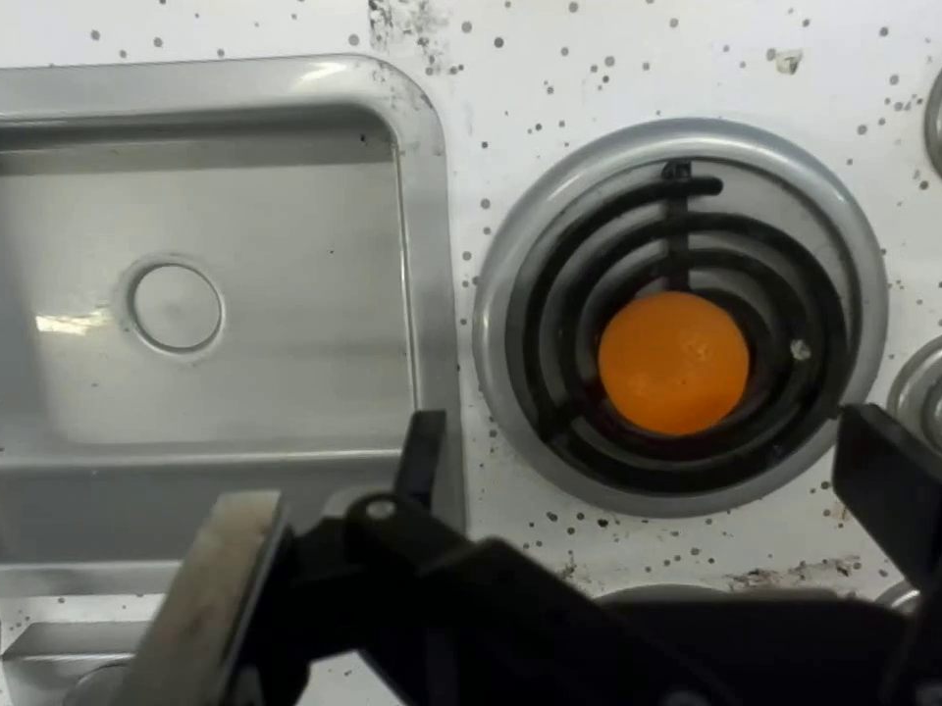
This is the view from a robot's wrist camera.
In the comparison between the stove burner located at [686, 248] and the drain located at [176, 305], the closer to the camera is the stove burner.
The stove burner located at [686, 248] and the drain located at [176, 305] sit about 219 mm from each other.
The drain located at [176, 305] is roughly 40 mm across.
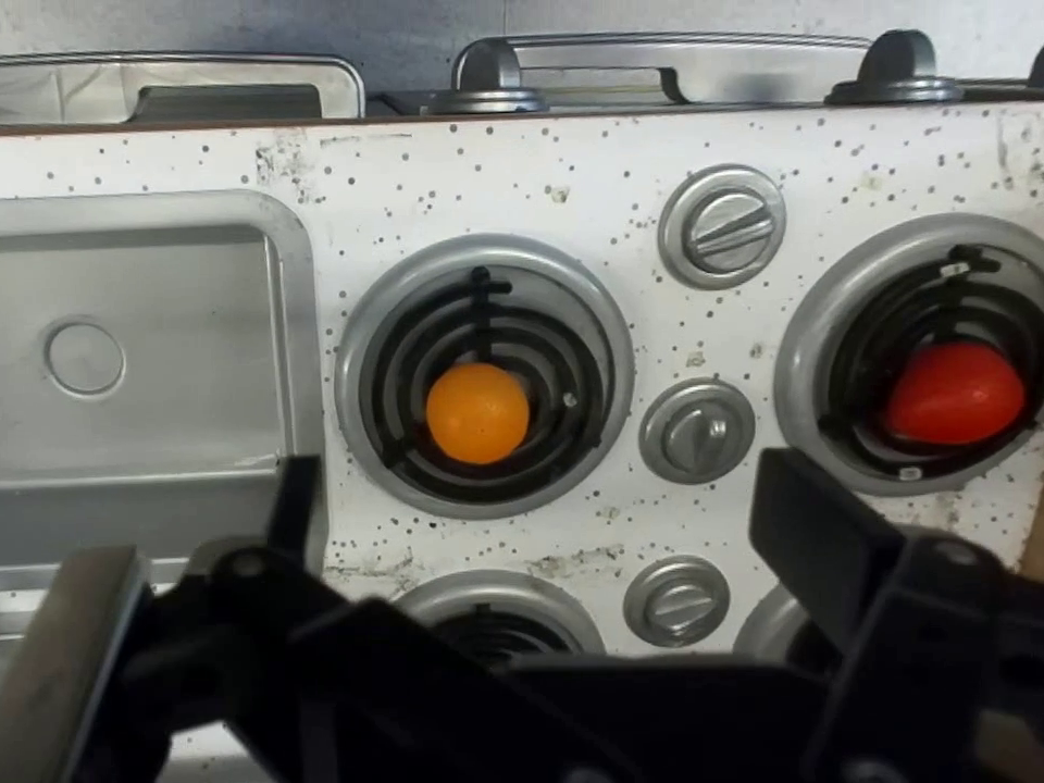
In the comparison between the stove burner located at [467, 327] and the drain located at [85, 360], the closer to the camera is the stove burner.
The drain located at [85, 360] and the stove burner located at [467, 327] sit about 212 mm from each other.
